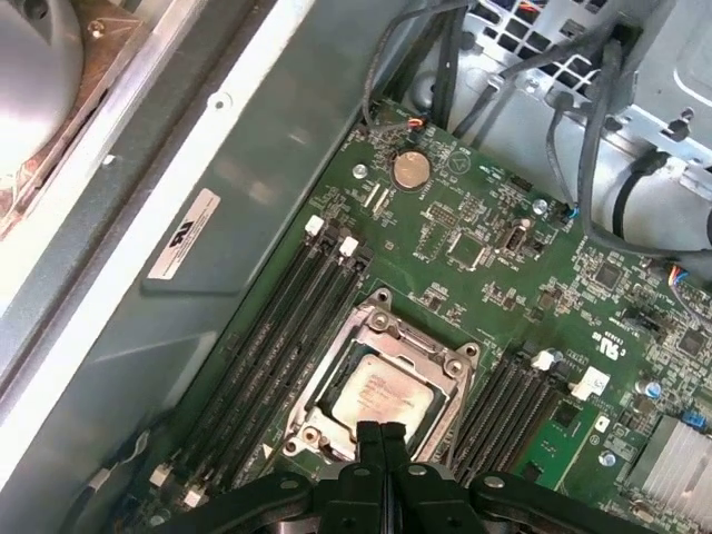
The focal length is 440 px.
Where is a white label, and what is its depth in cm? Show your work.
Position in the image: (184, 238)
Edges: (158, 279), (211, 191)
Apparent span = sqrt((211 - 158)^2 + (279 - 191)^2) = 103 px
Real span ≈ 3.0 cm
Depth = focal length * real span / apparent span = 440 * 3.0 / 103 = 12.8 cm
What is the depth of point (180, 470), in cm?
22.4
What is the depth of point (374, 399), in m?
0.228
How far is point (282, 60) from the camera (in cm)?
9.6
